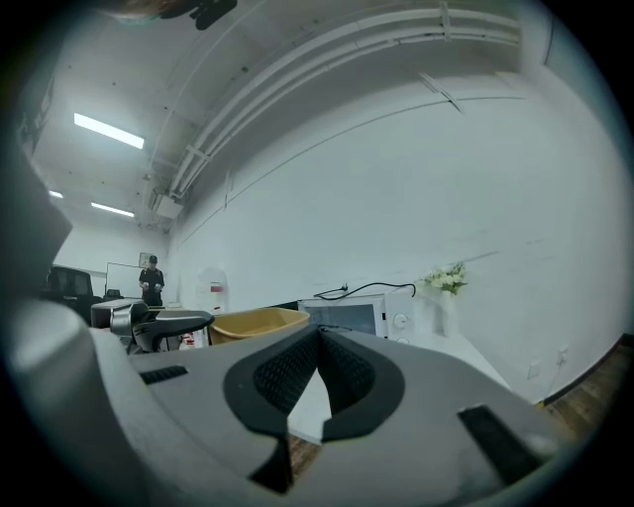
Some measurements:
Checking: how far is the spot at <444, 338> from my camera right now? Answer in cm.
51.2 cm
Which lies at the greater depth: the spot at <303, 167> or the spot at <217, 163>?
the spot at <217, 163>
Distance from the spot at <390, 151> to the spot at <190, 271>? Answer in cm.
334.0 cm
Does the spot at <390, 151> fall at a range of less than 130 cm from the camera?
yes
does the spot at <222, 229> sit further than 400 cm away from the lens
no
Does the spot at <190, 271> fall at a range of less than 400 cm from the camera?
yes
